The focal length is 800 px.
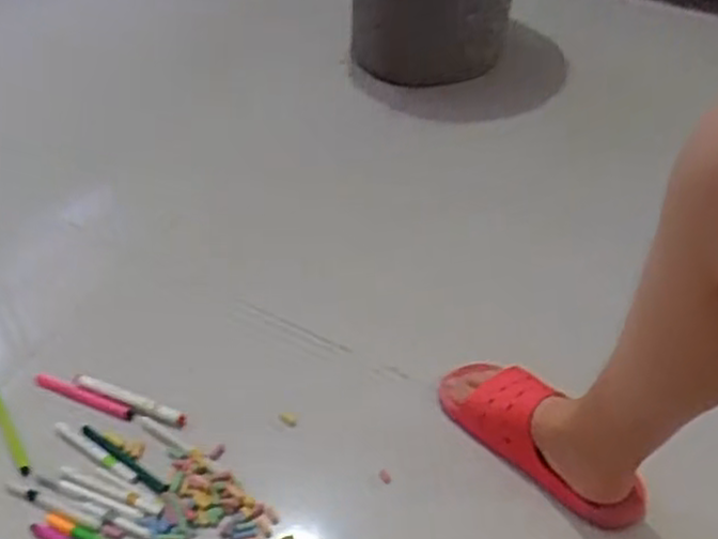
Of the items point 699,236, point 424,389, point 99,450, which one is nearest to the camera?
point 699,236

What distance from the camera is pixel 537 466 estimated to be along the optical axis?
886 millimetres

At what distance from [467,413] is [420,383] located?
0.247 ft

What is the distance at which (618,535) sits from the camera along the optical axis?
0.850 meters

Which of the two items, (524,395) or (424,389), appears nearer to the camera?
(524,395)

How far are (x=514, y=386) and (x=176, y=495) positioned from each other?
399mm

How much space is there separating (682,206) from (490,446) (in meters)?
0.488

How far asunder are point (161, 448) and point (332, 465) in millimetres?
205

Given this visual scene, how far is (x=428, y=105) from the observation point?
1503 millimetres

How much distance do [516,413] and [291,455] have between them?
264mm

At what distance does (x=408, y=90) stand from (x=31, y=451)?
914mm

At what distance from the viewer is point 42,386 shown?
0.970m

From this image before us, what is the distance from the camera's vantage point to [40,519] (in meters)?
0.830

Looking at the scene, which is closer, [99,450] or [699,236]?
[699,236]

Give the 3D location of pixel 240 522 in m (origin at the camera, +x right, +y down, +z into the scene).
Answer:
(-0.128, 0.276, 0.843)

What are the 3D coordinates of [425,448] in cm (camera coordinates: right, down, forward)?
(7.9, 21.6, 95.9)

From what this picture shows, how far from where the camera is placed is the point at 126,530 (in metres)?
0.825

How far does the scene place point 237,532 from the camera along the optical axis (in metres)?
0.837

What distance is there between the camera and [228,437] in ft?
3.122

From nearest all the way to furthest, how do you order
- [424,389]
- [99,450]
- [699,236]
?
[699,236] → [99,450] → [424,389]

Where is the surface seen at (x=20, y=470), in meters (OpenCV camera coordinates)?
(-0.393, 0.233, 0.878)

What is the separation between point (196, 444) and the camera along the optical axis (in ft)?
3.101
